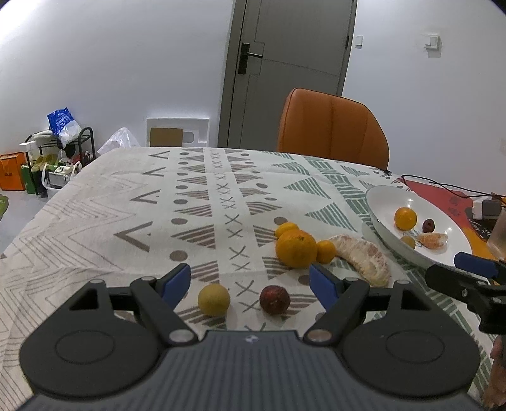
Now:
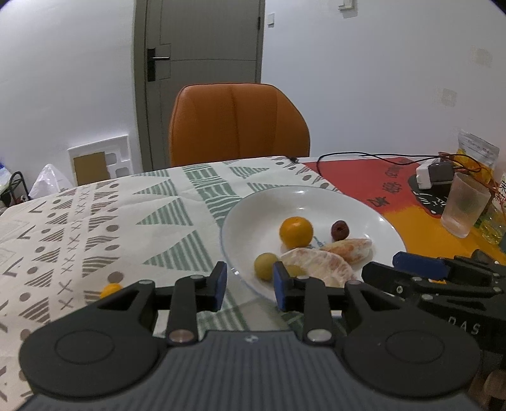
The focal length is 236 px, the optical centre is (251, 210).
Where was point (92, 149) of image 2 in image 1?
[172, 123]
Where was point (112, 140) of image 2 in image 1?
[193, 119]
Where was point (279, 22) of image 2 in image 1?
[366, 45]
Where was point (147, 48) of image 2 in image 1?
[242, 43]
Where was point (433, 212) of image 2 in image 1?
[482, 237]
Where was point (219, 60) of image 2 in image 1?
[307, 69]
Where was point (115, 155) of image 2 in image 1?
[193, 134]
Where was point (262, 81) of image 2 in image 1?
[343, 98]
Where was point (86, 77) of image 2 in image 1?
[178, 55]
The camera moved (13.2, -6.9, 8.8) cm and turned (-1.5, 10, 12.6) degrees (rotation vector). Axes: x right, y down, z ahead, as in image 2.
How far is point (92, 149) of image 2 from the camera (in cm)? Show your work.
Same point in image 1: (172, 123)
Lens distortion: too large to triangulate
Depth ≈ 128.6 cm
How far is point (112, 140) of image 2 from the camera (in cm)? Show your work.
Same point in image 1: (193, 119)
Lens distortion: too large to triangulate
Depth ≈ 133.1 cm
